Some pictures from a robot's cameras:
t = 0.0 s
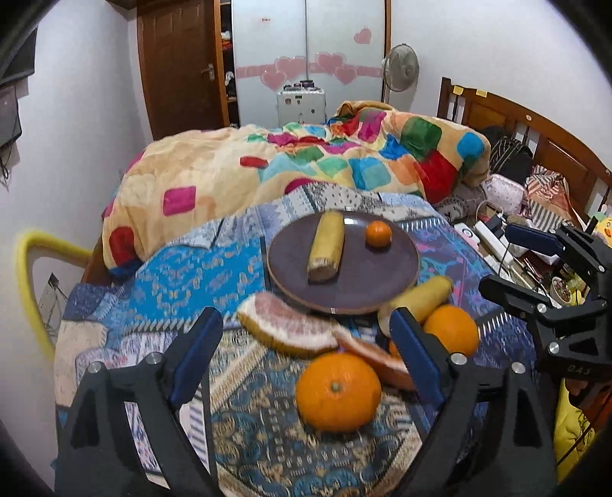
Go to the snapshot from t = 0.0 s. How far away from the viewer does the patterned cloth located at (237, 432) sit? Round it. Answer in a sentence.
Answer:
The camera is 6in from the patterned cloth located at (237, 432).
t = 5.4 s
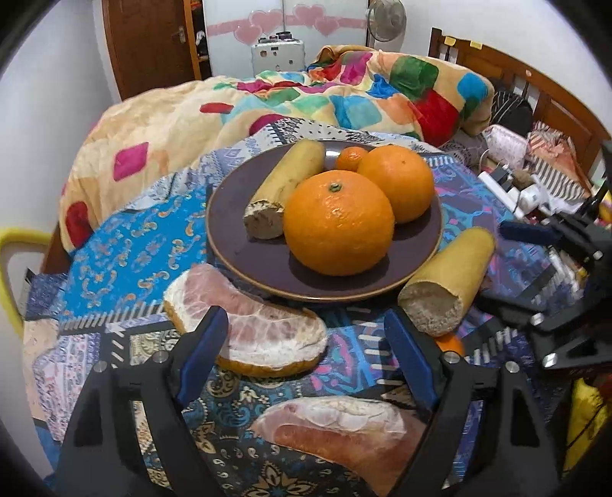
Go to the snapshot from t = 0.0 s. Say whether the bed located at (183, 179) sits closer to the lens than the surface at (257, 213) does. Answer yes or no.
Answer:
No.
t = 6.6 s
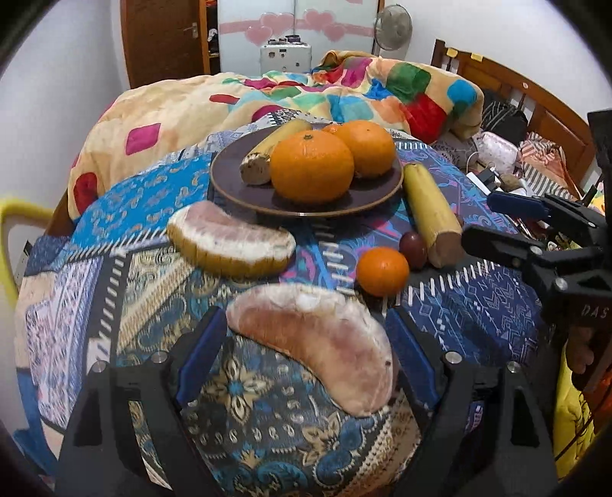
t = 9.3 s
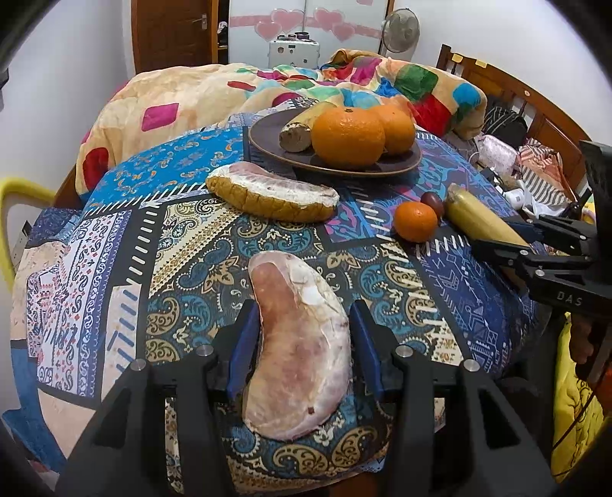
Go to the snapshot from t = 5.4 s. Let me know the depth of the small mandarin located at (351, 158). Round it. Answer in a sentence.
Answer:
Its depth is about 7in.
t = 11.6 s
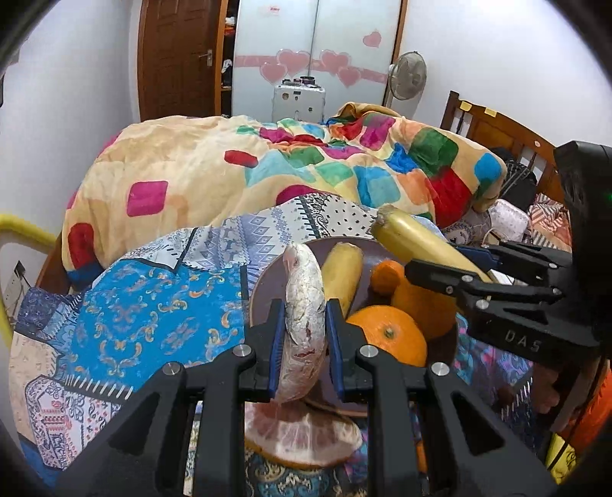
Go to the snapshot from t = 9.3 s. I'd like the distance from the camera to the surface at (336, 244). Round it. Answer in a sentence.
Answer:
That's 6in.
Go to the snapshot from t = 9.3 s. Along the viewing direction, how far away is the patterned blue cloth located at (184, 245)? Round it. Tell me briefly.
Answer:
Estimated at 6in.
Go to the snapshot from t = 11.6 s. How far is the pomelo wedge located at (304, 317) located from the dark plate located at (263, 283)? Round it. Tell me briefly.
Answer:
Roughly 4in.
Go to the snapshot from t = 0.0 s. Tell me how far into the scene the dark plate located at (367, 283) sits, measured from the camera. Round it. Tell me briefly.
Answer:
Close to 11in.
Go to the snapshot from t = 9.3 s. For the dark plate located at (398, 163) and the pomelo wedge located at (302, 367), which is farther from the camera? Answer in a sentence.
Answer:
The dark plate is further.
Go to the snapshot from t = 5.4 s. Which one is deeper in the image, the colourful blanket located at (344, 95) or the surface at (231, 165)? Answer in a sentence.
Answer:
The colourful blanket located at (344, 95) is the farther one.
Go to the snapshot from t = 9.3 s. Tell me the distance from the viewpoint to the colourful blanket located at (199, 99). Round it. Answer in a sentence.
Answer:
The colourful blanket located at (199, 99) sits about 17in away.
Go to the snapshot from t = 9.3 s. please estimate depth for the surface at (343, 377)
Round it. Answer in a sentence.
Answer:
That's 3in.
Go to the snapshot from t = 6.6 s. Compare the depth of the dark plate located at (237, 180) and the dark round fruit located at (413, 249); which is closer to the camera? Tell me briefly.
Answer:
The dark round fruit, by the look of it.
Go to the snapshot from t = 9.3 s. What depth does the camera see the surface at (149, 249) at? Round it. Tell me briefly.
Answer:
6in or so.
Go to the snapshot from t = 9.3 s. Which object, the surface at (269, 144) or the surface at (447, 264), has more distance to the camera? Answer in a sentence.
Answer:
The surface at (269, 144) is the farther one.
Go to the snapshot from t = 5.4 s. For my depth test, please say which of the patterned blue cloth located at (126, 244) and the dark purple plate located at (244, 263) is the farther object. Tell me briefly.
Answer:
The patterned blue cloth.
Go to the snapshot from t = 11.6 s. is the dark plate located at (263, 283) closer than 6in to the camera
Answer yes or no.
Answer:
No.
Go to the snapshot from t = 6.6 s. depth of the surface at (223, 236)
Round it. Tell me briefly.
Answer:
6in, roughly.
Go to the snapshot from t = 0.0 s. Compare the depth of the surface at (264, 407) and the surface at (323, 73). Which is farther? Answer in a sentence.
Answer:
It's the surface at (323, 73).
